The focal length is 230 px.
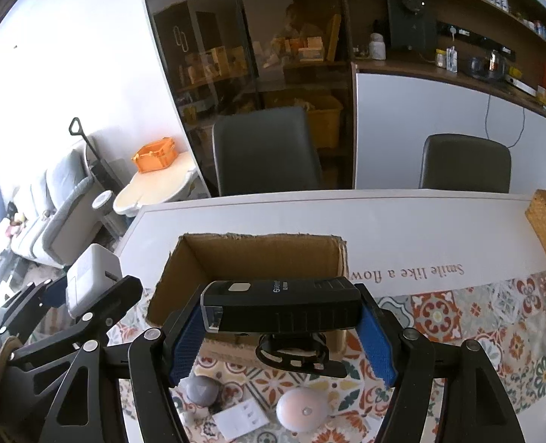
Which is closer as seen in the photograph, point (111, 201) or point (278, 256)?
point (278, 256)

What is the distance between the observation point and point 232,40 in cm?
79.6

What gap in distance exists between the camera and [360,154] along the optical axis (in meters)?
0.951

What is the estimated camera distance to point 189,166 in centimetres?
137.6

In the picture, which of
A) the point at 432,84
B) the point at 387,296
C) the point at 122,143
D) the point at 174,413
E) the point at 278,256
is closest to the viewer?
the point at 174,413

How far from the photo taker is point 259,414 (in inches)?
9.64

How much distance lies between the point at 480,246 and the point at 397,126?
640mm

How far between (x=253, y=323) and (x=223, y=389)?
308 mm

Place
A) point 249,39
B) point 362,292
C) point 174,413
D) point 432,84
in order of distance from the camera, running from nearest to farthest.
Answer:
point 174,413 → point 362,292 → point 432,84 → point 249,39

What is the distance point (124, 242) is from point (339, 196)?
0.623 m

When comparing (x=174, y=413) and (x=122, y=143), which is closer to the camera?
(x=174, y=413)

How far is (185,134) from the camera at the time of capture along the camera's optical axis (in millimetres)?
1110

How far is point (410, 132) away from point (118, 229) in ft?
6.181

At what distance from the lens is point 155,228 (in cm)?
60.7

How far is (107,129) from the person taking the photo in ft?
4.794

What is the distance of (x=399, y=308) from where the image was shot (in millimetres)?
336

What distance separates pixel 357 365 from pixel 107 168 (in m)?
2.056

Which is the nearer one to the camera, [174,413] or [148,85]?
[174,413]

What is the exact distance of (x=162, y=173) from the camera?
139.2 centimetres

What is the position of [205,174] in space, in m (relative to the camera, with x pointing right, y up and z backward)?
(-0.398, 0.278, -1.324)

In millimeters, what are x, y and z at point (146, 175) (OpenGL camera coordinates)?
(-890, 324, -1440)

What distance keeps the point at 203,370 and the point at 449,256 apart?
0.520 meters

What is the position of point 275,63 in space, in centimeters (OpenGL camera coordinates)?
(0.4, 70.5, -86.7)
